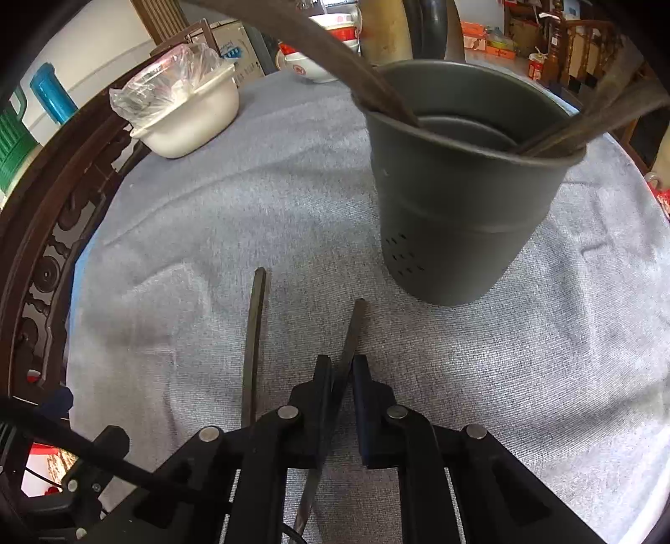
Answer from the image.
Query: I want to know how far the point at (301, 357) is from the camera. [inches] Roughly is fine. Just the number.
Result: 5
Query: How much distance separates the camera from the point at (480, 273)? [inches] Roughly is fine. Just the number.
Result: 4
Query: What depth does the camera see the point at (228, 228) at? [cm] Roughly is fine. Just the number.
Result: 19
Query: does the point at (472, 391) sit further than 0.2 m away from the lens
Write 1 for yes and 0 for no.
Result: 0
